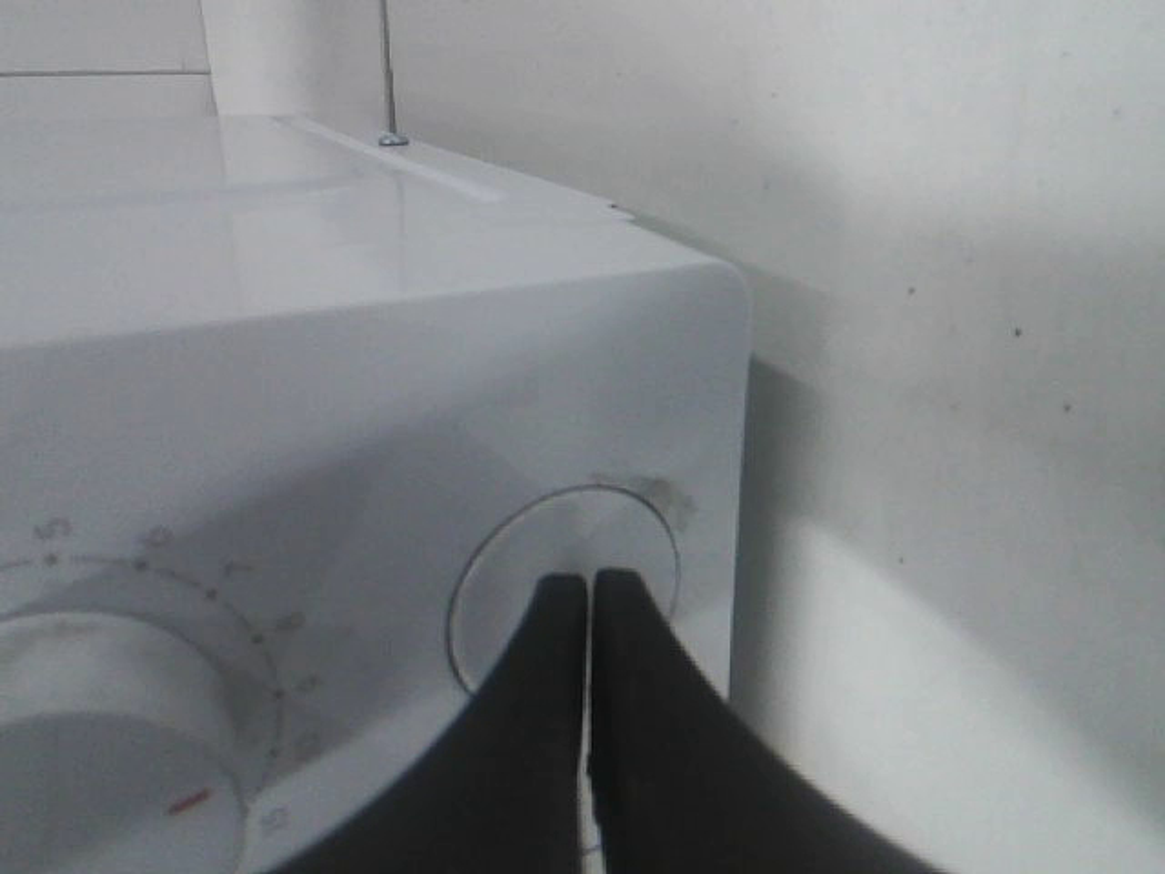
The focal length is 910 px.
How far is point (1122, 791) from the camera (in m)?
0.104
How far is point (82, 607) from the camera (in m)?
0.096
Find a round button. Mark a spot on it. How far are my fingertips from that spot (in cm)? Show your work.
Where the fingertips would meet: pixel (584, 638), depth ≈ 12.0 cm
Round button: pixel (585, 528), depth ≈ 12.3 cm
Forward = object depth − fingertip depth = 12.3 − 12.0 = 0.3 cm
Right of the fingertips ≈ 0.0 cm
Down from the fingertips ≈ -1.4 cm
Total distance = √(forward² + right² + down²) = √(0.3² + 0.0² + (-1.4)²) = 1.4 cm
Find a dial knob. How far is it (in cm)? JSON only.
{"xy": [119, 783], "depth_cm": 8.8}
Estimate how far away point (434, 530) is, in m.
0.113
